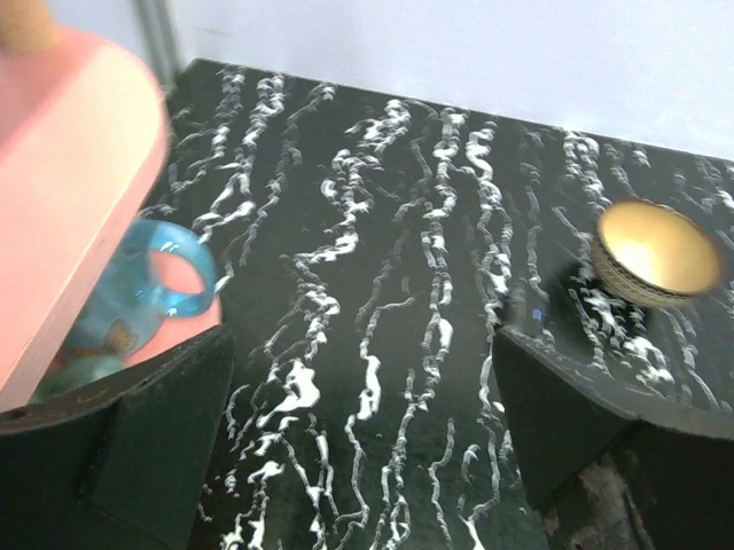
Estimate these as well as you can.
left or right of the jaws: the patterned mug at 129,304
left
How much reach is still needed along the approach axis to get level with the patterned mug at 129,304 in centimeters?
8.0
